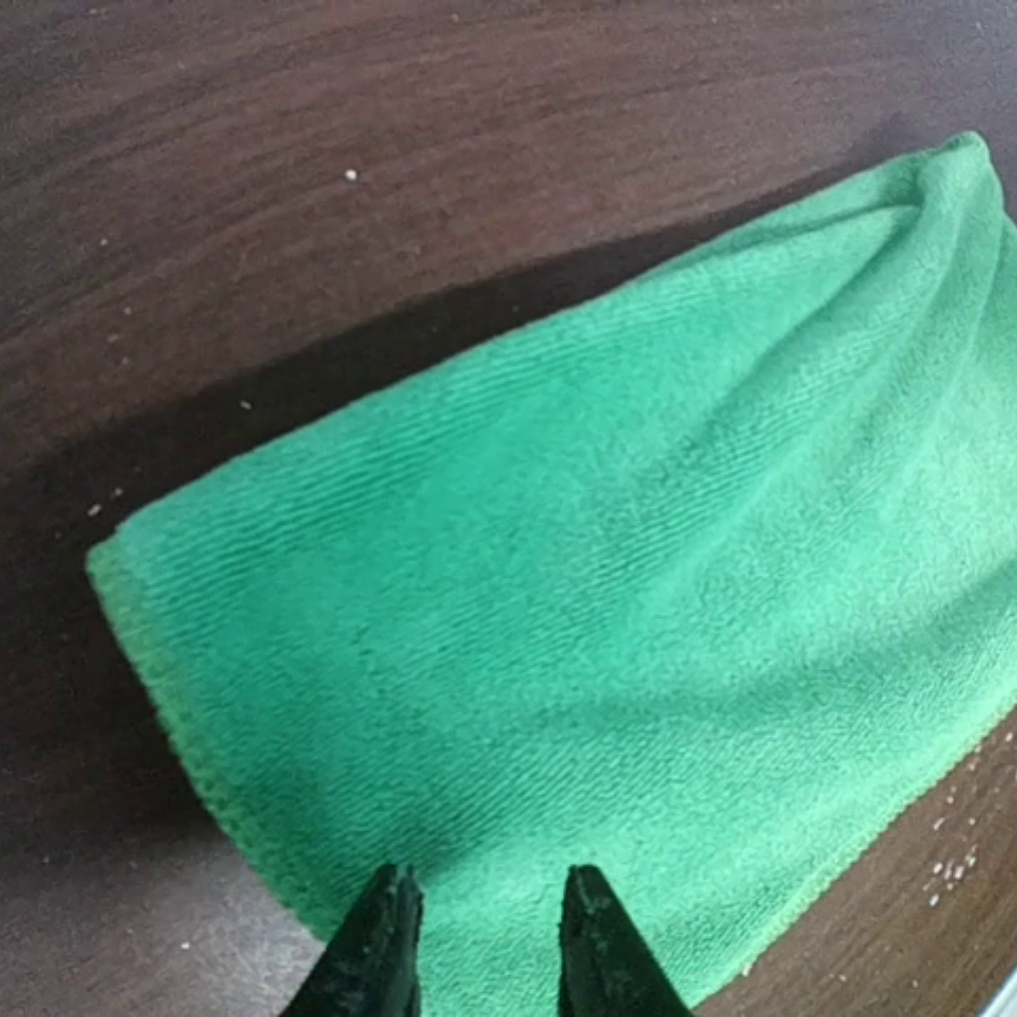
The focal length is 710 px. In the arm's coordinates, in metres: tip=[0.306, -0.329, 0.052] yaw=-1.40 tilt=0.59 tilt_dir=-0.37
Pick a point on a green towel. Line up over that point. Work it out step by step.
Green towel: pixel (653, 592)
Spot straight below the gripper: (446, 849)
Gap right in the picture ≈ 0.043 m
Gap up in the picture ≈ 0.043 m
Picture right, in the arm's axes = (cos(yaw), sin(yaw)) = (cos(-1.40), sin(-1.40)) = (0.170, -0.985)
Picture up, in the arm's axes = (-sin(yaw), cos(yaw)) = (0.985, 0.170)
Move = gap right · picture right + gap up · picture up = 0.043 · (0.170, -0.985) + 0.043 · (0.985, 0.170) = (0.050, -0.035) m
Target = tip + move = (0.306, -0.329) + (0.050, -0.035) = (0.356, -0.364) m
Distance to move = √(0.050² + (-0.035)²) = 0.061 m
Lined up to begin with (within 0.02 m)? 0.061 ≥ 0.02, so no
